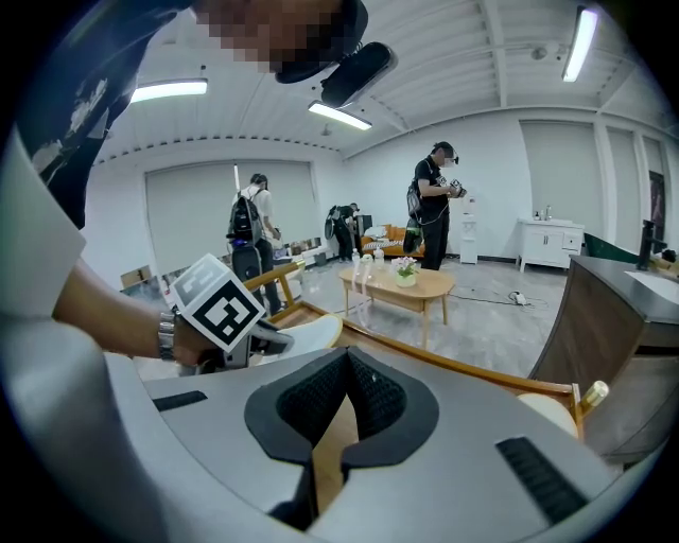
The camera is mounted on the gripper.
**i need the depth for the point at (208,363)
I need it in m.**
around 0.13 meters

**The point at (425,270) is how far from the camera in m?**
around 1.21 meters

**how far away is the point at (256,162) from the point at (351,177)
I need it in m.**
around 2.33 meters

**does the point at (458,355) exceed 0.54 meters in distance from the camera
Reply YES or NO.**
YES

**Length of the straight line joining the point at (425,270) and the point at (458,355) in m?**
around 0.67 meters

